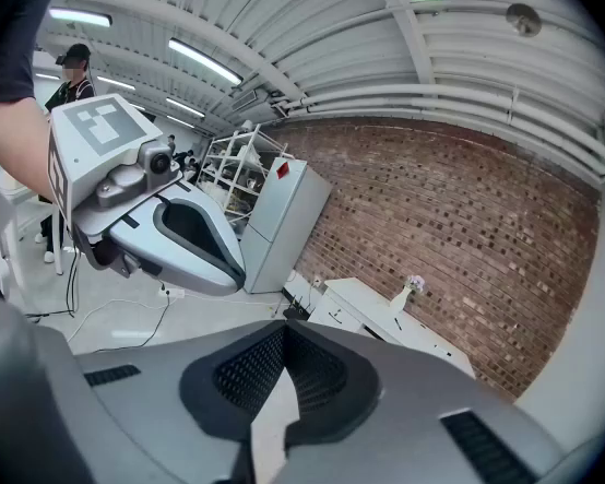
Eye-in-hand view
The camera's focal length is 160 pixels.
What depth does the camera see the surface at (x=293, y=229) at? 1.81m
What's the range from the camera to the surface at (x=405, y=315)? 1.22m
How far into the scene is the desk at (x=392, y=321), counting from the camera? 0.99m
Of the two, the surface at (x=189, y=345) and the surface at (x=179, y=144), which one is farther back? the surface at (x=179, y=144)
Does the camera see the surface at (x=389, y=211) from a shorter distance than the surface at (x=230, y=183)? yes
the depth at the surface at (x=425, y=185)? 1.33m
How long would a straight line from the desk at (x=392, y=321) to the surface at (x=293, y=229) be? 1.28m
